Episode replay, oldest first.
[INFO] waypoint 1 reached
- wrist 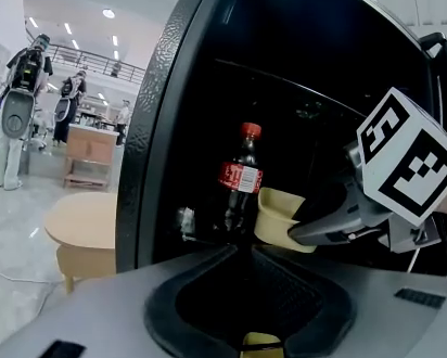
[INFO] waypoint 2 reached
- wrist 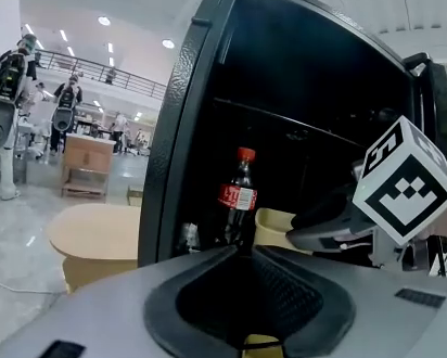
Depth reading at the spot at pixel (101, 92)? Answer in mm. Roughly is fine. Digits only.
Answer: 3524
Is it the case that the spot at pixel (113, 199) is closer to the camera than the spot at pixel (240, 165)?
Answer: no
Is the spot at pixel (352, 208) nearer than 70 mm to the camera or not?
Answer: no
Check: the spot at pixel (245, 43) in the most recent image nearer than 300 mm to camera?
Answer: yes
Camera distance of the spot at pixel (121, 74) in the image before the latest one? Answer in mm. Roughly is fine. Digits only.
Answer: 3669
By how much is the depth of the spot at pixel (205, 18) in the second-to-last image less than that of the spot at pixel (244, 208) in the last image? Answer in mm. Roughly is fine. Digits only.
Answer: 144
